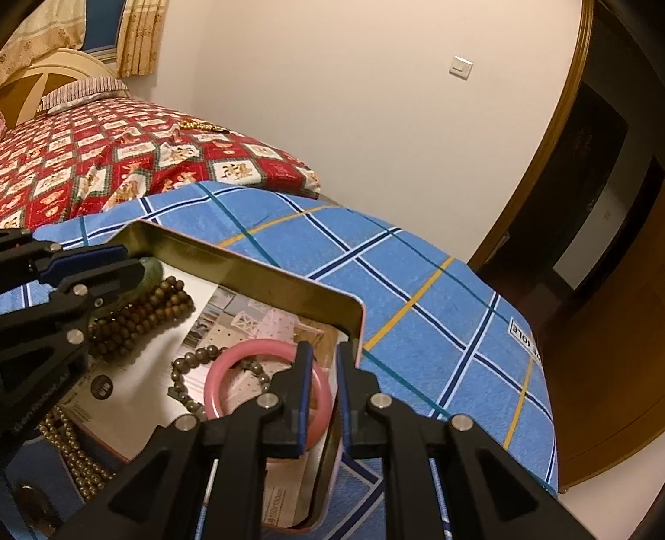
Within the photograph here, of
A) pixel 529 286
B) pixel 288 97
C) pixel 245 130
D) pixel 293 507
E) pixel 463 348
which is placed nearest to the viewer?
pixel 293 507

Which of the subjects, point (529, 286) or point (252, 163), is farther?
point (529, 286)

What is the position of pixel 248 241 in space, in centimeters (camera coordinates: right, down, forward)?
(-8.0, -2.8, 24.6)

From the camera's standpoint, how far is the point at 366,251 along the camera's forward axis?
28.3cm

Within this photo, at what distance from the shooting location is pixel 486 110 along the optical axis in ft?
2.68

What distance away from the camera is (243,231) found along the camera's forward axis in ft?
0.82

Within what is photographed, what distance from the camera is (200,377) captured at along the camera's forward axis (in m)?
0.14

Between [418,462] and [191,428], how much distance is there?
6.0 centimetres

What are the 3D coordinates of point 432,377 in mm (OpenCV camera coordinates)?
(82, 87, 194)

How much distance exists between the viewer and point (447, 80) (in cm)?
84.1

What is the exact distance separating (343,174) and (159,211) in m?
1.21

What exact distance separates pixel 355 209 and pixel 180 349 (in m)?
1.31

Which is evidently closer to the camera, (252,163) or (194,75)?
(252,163)

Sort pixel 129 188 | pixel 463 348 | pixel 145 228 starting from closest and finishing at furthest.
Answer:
pixel 145 228, pixel 463 348, pixel 129 188

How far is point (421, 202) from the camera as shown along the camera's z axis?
1.18m

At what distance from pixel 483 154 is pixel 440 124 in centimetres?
22.4

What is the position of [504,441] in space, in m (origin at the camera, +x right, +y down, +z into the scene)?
(0.150, 0.143, 0.154)

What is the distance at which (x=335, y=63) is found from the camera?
3.437 ft

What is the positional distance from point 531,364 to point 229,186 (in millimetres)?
417

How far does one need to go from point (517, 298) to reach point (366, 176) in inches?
64.15

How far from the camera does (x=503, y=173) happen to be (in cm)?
90.0

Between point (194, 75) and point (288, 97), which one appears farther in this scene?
point (194, 75)

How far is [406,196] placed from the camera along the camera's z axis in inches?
47.29
